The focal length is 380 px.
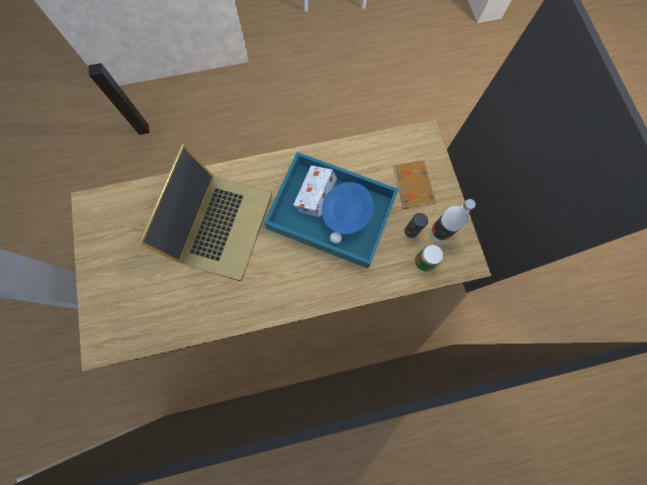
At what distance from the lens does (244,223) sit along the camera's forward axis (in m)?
1.390

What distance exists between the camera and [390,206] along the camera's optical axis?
4.423 feet

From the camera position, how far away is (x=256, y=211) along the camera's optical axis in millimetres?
1403

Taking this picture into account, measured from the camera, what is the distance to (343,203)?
135.4 cm

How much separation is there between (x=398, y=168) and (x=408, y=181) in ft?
0.214

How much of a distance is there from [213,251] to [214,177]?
0.952ft

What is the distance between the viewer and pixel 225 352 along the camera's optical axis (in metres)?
1.908

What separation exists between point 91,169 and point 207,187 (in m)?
1.187

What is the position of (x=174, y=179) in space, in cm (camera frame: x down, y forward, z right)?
(-20.6, 123.1, -48.6)

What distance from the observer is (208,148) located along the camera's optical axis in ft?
7.250

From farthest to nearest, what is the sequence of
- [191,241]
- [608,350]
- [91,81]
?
1. [91,81]
2. [191,241]
3. [608,350]

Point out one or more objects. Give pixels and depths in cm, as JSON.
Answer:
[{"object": "jar", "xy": [429, 258], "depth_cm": 126.5}, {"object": "book", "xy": [413, 184], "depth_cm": 143.2}, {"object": "laptop", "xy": [205, 219], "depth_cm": 139.1}, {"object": "plate", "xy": [347, 207], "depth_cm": 134.6}]

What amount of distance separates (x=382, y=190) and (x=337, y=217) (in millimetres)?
205

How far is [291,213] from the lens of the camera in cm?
141.2

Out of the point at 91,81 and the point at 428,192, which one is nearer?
the point at 428,192

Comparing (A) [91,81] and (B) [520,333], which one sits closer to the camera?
(B) [520,333]

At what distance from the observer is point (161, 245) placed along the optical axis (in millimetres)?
1238

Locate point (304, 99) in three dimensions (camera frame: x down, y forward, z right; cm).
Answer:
(-87.3, 230.5, -11.4)
